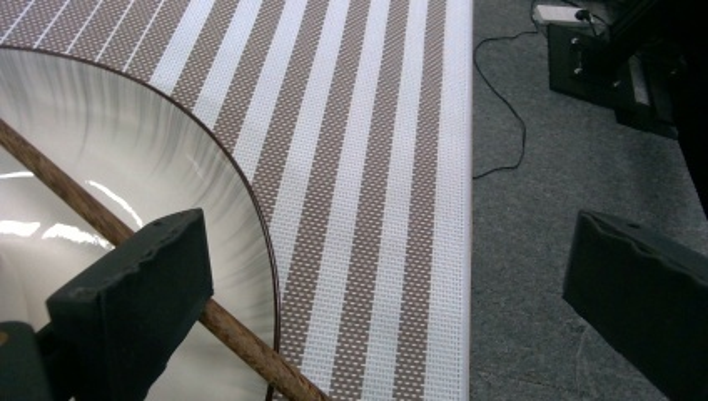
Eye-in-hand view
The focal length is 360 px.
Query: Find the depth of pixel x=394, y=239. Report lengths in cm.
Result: Roughly 15.3 cm
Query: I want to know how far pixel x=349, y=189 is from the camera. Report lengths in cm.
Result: Roughly 15.8 cm
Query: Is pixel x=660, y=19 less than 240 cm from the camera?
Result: Yep
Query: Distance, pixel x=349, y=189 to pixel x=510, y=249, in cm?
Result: Roughly 84.2 cm
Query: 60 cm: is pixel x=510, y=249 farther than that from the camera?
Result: Yep
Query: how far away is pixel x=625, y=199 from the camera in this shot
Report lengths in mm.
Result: Roughly 1020 mm
